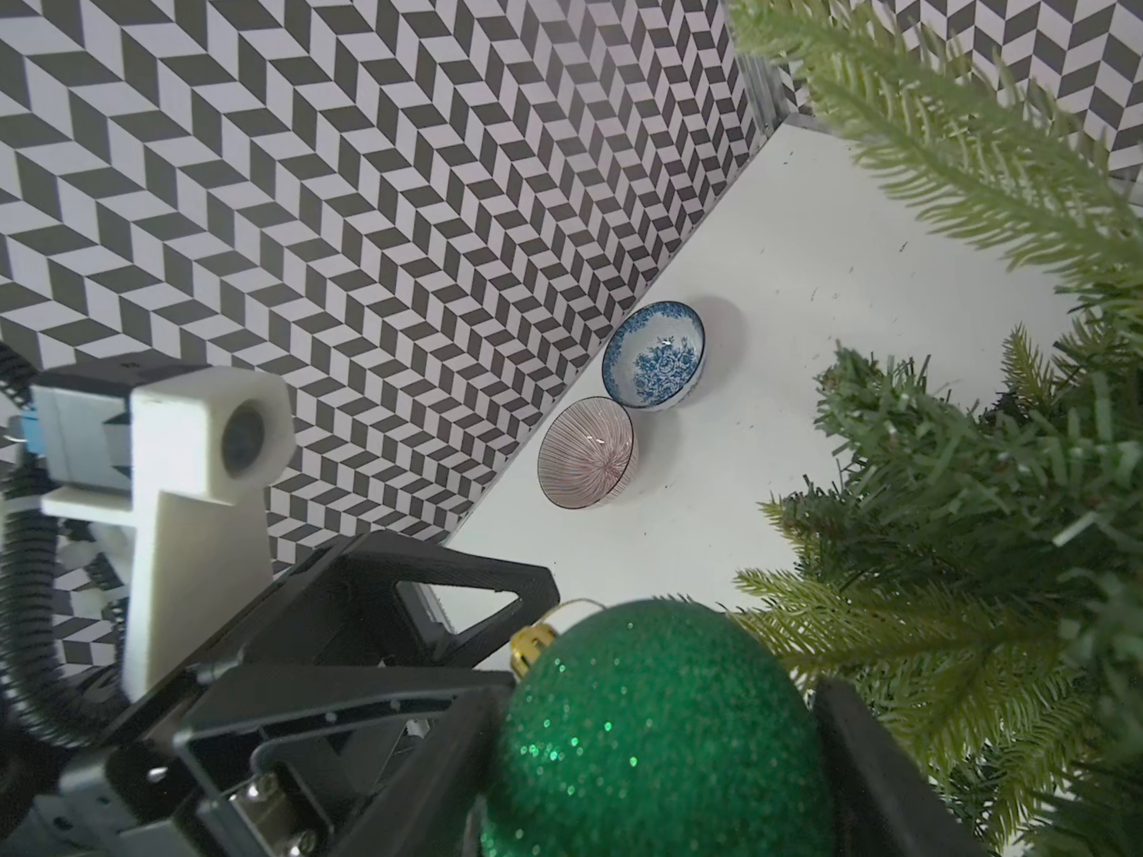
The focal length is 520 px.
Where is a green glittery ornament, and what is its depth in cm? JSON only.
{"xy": [660, 754], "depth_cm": 6.8}
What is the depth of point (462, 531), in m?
0.664
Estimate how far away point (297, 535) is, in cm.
60.9
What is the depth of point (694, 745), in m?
0.068
